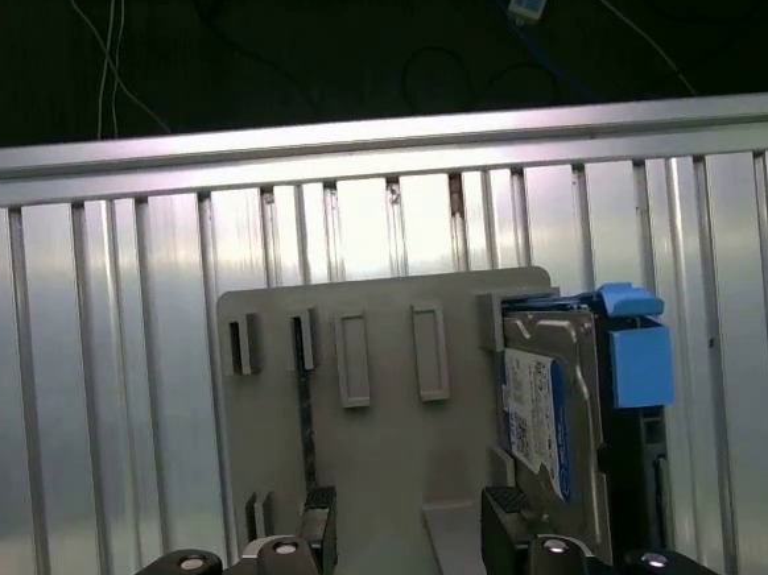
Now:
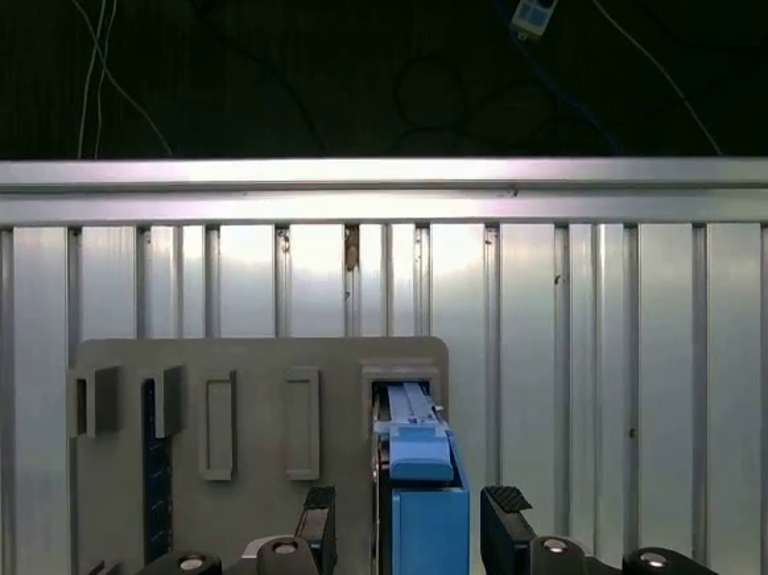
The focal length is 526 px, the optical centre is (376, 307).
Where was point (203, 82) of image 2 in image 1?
[215, 86]
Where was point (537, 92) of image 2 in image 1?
[539, 75]
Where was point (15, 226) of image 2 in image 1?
[149, 195]
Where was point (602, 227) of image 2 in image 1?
[674, 161]
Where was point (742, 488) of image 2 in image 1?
out of view
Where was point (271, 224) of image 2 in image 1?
[382, 178]
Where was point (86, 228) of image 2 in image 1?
[214, 193]
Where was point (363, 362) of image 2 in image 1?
[477, 293]
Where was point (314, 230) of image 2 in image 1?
[421, 180]
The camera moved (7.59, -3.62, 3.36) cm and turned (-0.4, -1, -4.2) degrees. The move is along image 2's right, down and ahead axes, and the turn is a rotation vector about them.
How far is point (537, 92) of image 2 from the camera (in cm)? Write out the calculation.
Same point in image 1: (539, 75)
Lens distortion: small
Corrected for the turn = (539, 75) rotated by (0.4, 1, 4.2) degrees = (567, 82)
Shift in x = 567 − 537 = 30 px
Pixels from centre = 567 − 376 = 191 px
Depth = (focal length × move right − pixels from centre × move ahead) ÷ shift = (526 × 7.59 − 191 × 3.36) ÷ 30 = (3992.34 − 641.76) ÷ 30 = 3350.58 ÷ 30 = 111.7 cm
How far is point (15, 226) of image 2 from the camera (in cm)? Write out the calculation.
Same point in image 1: (149, 195)
Lens distortion: small
Corrected for the turn = (149, 195) rotated by (0.4, 1, 4.2) degrees = (168, 176)
Shift in x = 168 − 15 = 153 px
Pixels from centre = 168 − 376 = -208 px
Depth = (focal length × move right − pixels from centre × move ahead) ÷ shift = (526 × 7.59 − (-208) × 3.36) ÷ 153 = (3992.34 − (-698.88)) ÷ 153 = 4691.22 ÷ 153 = 30.7 cm
